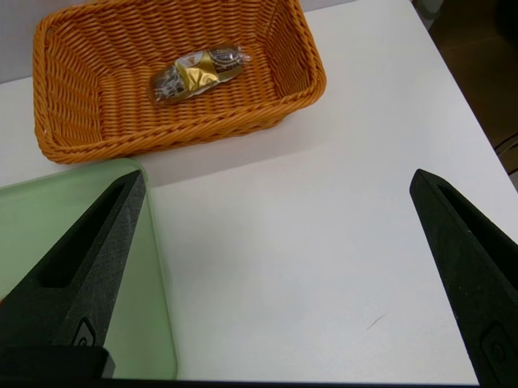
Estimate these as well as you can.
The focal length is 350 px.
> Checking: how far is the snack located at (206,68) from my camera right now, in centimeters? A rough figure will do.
Approximately 43cm.
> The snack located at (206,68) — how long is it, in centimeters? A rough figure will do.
Approximately 12cm.
